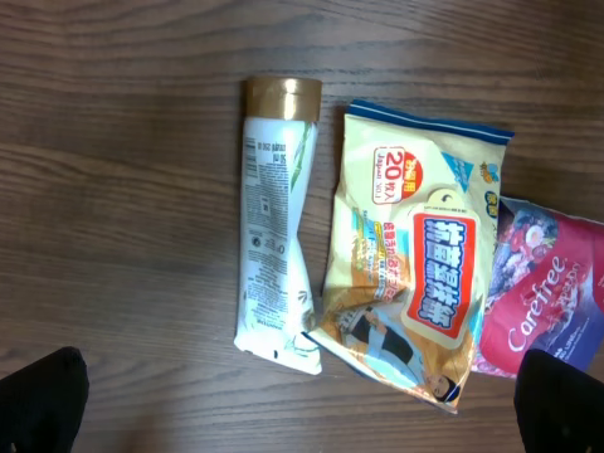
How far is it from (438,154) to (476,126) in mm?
61

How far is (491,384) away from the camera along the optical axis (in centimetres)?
38.5

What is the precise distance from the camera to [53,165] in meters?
0.283

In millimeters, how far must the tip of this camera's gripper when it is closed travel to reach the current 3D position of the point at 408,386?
203

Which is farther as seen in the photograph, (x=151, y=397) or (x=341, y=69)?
(x=151, y=397)

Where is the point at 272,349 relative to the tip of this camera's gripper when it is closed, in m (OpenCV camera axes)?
(-0.020, 0.060, 0.218)

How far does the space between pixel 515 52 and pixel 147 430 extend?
1.405 feet

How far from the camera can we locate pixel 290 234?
0.860ft

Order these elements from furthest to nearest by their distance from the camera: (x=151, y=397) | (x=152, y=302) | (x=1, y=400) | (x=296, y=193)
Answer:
(x=151, y=397)
(x=152, y=302)
(x=296, y=193)
(x=1, y=400)

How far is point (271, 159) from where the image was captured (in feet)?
0.827

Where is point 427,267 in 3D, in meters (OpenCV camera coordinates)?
(0.087, 0.029, 0.287)

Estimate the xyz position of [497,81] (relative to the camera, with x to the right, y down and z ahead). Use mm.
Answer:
(145, -108, 305)

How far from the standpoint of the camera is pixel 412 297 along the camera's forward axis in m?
0.301

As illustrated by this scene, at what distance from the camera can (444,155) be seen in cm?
27.4

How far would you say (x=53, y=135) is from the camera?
0.278m

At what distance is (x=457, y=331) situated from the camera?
0.900ft

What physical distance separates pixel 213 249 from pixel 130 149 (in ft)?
0.310

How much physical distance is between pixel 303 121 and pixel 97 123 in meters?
0.145

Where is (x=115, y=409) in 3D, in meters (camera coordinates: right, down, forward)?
(-0.161, 0.157, 0.345)

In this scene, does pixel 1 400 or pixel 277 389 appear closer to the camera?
pixel 1 400

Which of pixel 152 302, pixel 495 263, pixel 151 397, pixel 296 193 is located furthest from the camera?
pixel 151 397

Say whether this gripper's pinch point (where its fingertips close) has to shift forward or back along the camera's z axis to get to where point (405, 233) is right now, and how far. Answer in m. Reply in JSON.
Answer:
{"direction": "forward", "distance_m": 0.192}

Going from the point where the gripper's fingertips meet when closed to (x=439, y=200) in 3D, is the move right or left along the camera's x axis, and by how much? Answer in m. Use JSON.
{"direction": "right", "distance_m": 0.095}

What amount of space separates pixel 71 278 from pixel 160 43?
0.610 ft

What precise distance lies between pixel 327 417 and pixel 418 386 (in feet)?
0.447

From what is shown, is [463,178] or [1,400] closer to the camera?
[1,400]

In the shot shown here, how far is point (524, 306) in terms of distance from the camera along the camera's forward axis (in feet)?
0.964
